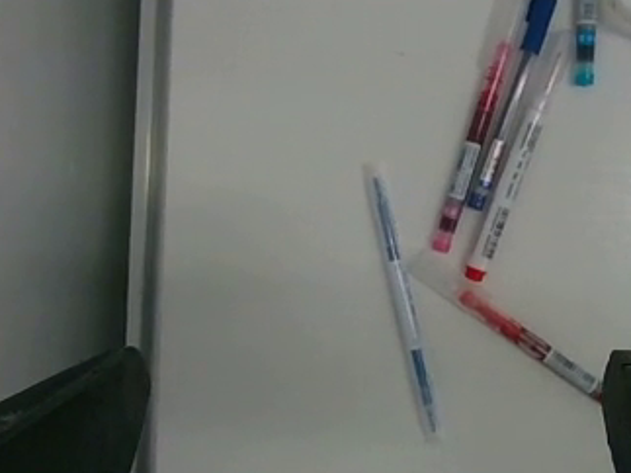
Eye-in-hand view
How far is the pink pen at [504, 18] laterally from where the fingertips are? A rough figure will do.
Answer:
2 in to the right
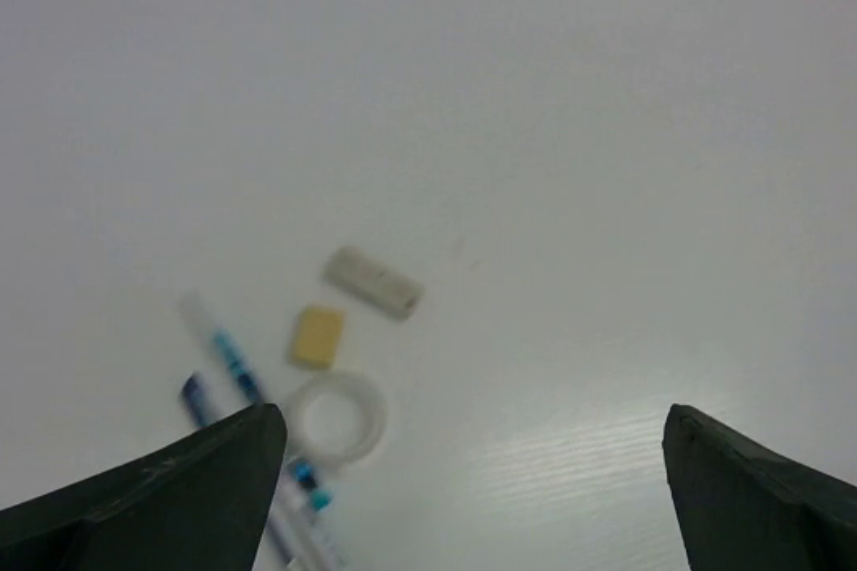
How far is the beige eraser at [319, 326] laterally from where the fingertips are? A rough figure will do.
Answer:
4 in to the left
